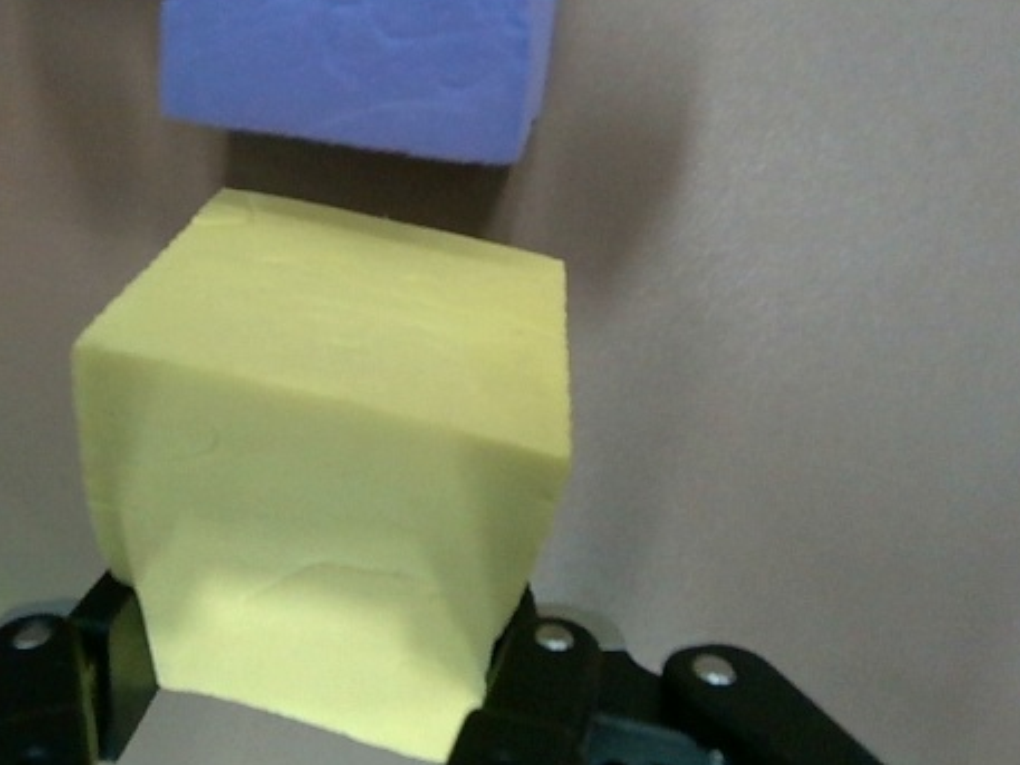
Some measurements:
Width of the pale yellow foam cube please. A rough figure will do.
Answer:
0.06 m.
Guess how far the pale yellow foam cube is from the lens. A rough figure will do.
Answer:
0.10 m.
